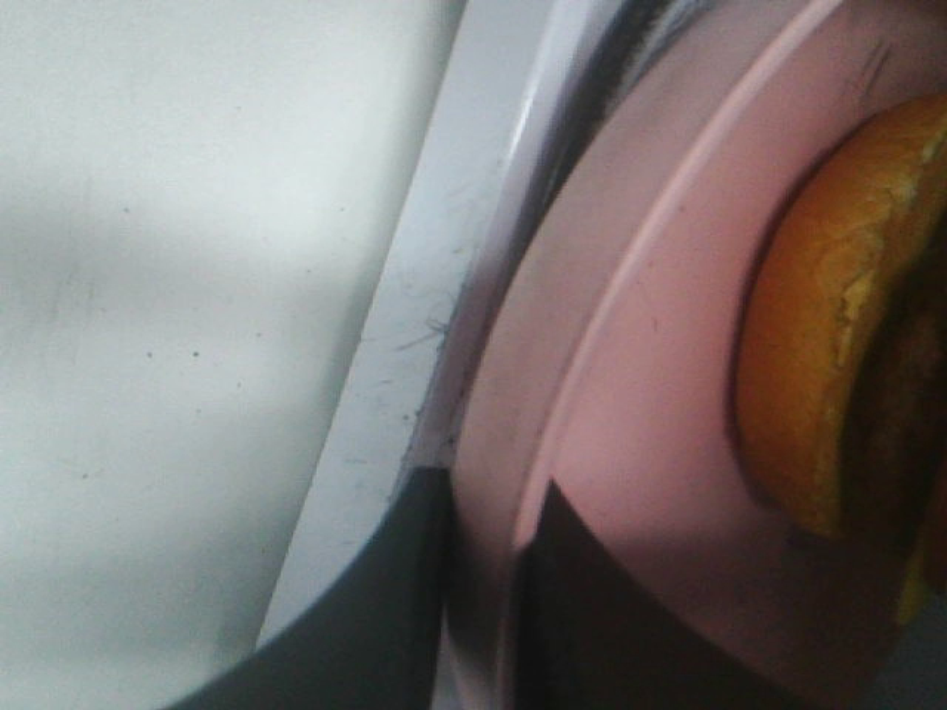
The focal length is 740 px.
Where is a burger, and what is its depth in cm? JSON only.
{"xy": [829, 340], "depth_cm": 11.7}
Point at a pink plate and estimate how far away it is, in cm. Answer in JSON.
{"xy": [651, 372], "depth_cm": 11.5}
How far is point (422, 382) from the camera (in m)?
0.142
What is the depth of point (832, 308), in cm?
11.7
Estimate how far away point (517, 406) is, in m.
0.083
